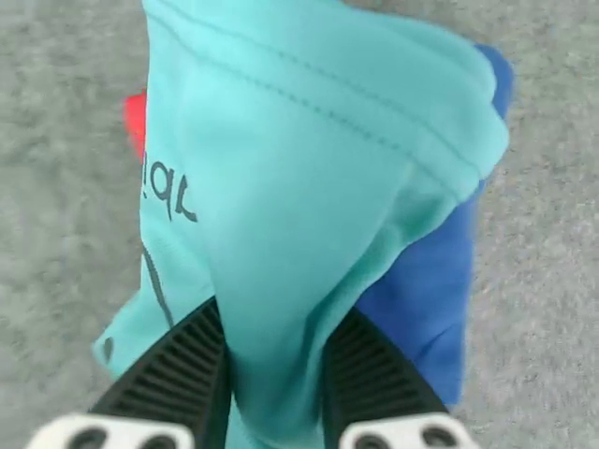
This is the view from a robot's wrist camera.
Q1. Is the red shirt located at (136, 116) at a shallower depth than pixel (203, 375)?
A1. no

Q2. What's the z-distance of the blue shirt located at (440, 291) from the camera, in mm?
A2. 195

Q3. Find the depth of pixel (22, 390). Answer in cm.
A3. 23.8

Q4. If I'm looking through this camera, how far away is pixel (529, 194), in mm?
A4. 308

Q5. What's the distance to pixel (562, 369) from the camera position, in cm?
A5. 31.7

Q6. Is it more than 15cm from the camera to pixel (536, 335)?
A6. yes

